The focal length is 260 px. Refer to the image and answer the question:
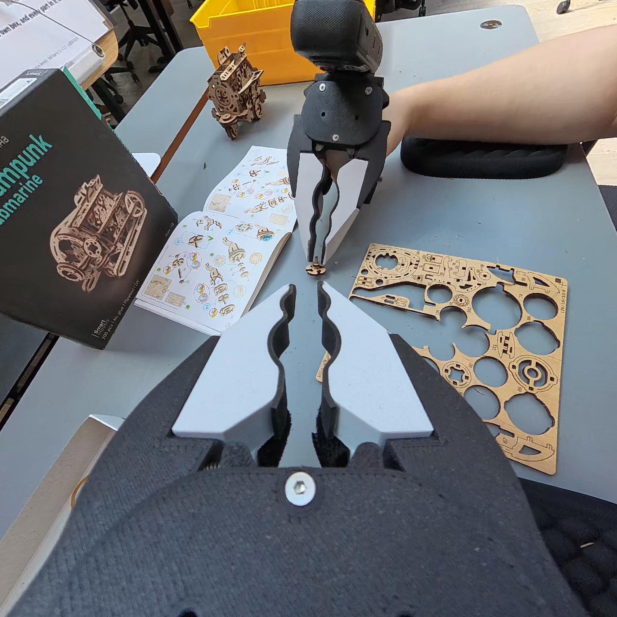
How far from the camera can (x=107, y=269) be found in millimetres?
274

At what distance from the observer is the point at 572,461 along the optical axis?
18.3 centimetres

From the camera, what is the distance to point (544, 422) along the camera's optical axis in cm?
19.6

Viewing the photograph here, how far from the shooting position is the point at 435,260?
0.266 m

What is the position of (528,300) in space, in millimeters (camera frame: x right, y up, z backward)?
(202, 7, -238)

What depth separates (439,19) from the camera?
0.516 meters

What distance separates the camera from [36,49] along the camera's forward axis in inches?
10.82

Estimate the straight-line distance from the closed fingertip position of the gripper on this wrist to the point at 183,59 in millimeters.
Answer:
813

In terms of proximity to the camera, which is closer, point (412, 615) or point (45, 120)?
point (412, 615)

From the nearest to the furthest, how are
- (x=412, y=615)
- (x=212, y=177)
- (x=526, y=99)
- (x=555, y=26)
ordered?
(x=412, y=615) → (x=526, y=99) → (x=212, y=177) → (x=555, y=26)

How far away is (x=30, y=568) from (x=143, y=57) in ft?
13.361

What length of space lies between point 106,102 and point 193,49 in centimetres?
184.3

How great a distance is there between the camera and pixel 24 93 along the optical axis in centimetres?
19.4

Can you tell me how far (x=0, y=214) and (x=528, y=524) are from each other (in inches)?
12.68

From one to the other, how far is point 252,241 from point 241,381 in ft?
0.828

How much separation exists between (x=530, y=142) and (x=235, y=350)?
0.403m

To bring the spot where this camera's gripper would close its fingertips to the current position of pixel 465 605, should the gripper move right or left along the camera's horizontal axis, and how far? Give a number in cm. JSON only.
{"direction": "right", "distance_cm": 2.3}

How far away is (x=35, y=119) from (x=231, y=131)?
27.5cm

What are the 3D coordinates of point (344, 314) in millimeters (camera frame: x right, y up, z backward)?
(15, -2, -106)

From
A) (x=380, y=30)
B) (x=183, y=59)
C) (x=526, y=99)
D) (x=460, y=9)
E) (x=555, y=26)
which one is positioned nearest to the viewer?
(x=526, y=99)

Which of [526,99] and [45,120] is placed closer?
[45,120]

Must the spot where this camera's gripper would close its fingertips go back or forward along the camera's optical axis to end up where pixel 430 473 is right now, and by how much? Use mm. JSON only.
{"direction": "back", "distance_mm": 97}

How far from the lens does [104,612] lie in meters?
0.037

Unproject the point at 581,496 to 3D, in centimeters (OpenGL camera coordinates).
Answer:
(17.6, -12.1, -16.7)

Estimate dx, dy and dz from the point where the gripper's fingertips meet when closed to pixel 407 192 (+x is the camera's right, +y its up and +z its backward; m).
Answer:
(0.124, 0.130, -0.170)

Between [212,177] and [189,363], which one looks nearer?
[189,363]

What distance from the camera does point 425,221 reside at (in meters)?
0.299
